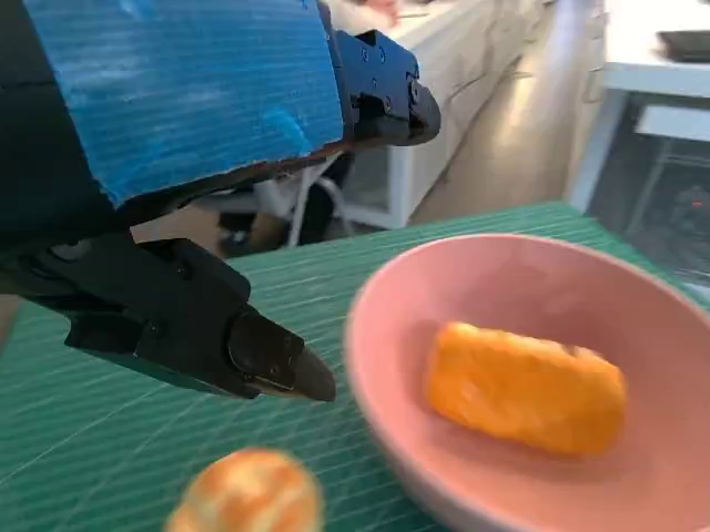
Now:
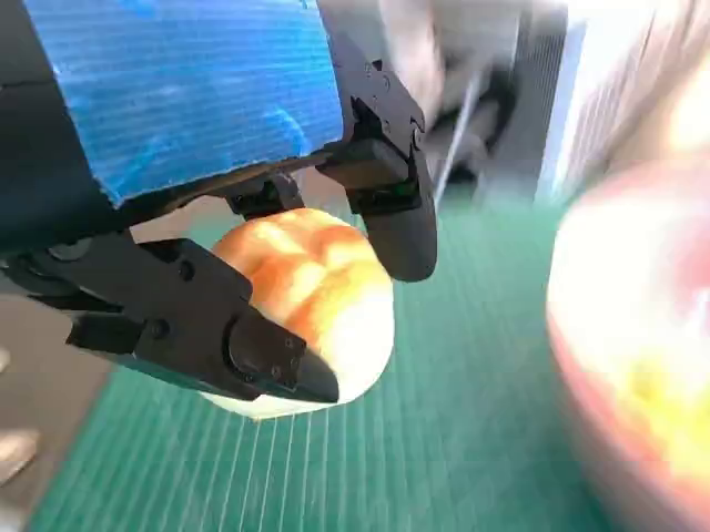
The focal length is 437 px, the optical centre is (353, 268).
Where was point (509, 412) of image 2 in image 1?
[359, 423]
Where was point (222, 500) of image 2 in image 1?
out of view
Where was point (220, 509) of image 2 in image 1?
out of view
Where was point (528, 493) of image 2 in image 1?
[376, 488]
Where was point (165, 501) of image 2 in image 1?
out of view
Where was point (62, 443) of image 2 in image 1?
out of view
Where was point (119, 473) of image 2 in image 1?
out of view
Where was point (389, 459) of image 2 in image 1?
hidden
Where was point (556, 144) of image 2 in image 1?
[403, 163]
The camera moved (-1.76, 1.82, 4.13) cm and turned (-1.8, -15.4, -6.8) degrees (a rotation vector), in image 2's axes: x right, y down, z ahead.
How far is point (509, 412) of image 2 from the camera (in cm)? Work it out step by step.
Same point in image 1: (359, 423)
Lens distortion: small
With the camera's turn undone = (359, 423) rotated by (1.8, 15.4, 6.8) degrees = (460, 419)
Parallax in x = 460 - 509 = -49 px
Pixels from centre = 460 - 353 = 107 px
Depth = (focal length * move right - pixels from centre * move ahead) / parallax = (437 * (-1.76) - 107 * 4.13) / (-49) = (-769.12 - 441.91) / (-49) = -1211.03 / (-49) = 24.7 cm
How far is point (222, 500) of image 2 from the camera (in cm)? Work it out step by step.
Same point in image 1: out of view, so can't triangulate
Depth: about 21.1 cm
